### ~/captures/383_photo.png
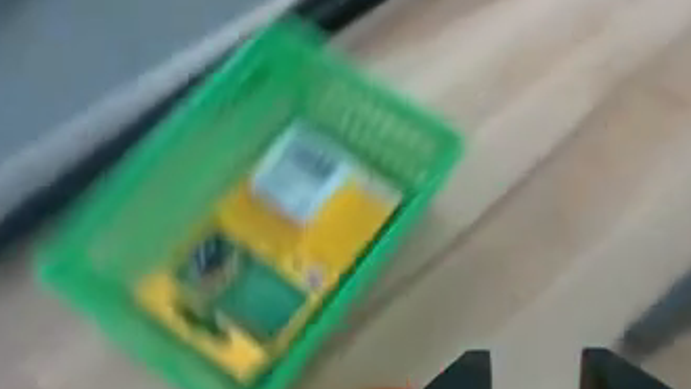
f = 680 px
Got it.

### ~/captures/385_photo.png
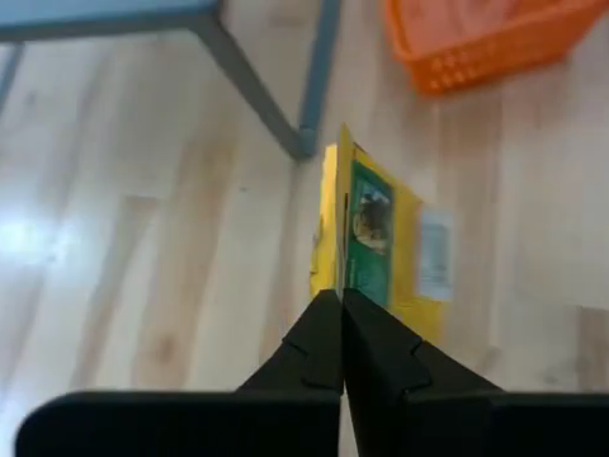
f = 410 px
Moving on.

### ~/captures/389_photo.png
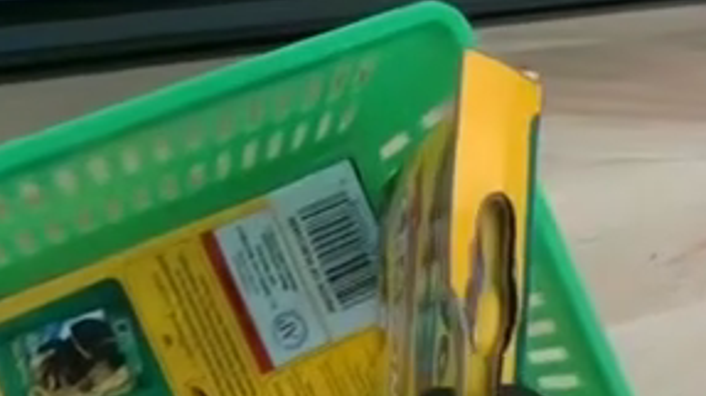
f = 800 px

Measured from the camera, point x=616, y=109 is 9.6 inches away.
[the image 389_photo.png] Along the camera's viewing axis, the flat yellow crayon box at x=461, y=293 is 3.8 inches out.
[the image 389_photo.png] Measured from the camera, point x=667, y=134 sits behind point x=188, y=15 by 1.8 inches.
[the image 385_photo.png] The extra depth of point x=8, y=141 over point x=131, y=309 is 2.9 inches.
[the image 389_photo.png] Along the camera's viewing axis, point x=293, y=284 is 7.6 inches out.
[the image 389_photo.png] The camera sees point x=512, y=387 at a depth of 4.0 inches.
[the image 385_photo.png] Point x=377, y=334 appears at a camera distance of 3.1 inches.
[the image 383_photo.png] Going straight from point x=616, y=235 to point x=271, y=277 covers 6.6 inches.
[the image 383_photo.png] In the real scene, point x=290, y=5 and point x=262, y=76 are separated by 2.8 inches, point to point.
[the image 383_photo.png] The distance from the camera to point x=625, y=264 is 12.3 inches.
